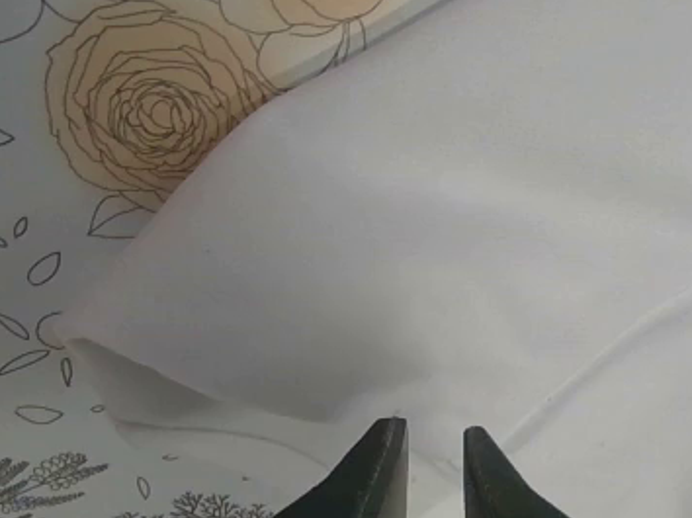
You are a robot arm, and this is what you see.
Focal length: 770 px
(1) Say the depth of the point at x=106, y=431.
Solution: 6.9 in.
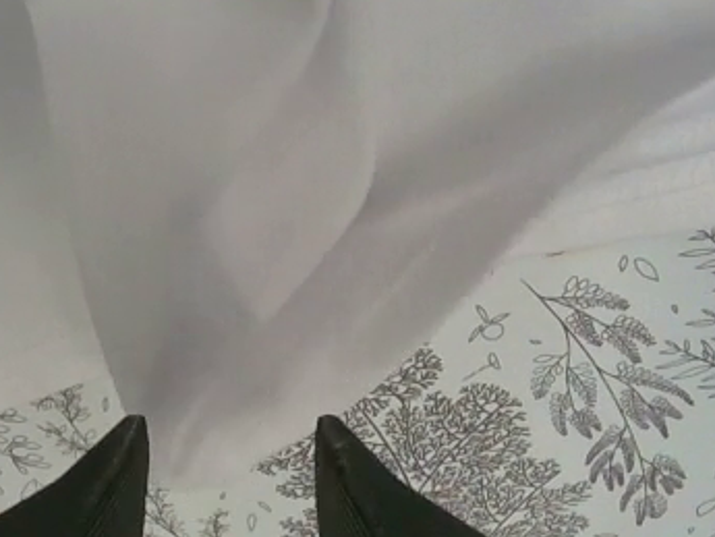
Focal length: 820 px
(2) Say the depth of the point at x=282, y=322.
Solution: 8.0 in.
